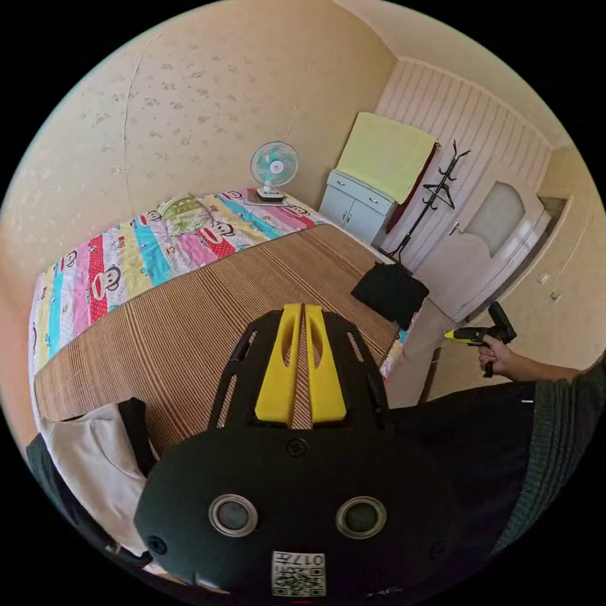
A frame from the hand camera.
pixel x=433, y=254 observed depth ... 2.16 m
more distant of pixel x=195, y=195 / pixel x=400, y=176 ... pixel x=400, y=176
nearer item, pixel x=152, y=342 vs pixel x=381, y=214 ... pixel x=152, y=342
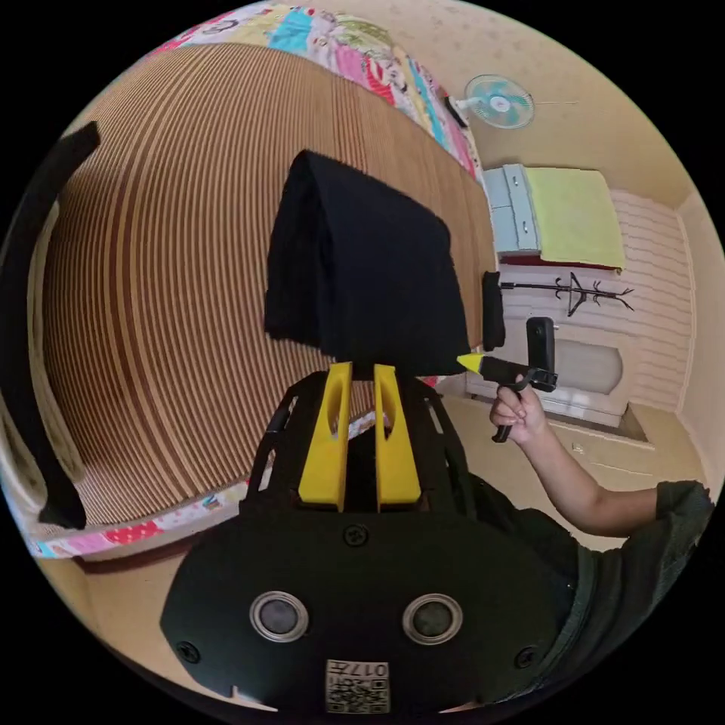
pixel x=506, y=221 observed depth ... 1.53 m
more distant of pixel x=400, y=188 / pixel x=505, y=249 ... pixel x=505, y=249
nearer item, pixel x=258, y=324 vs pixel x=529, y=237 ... pixel x=258, y=324
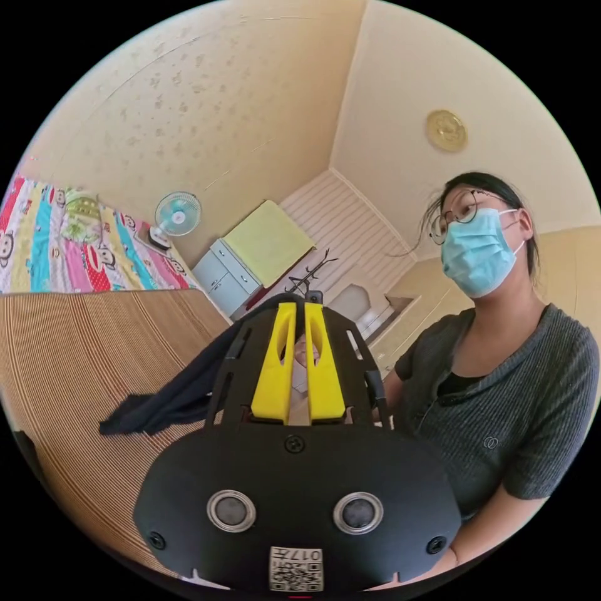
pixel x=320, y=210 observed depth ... 3.05 m
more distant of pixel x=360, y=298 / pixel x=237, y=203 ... pixel x=360, y=298
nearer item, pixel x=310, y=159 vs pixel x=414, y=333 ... pixel x=414, y=333
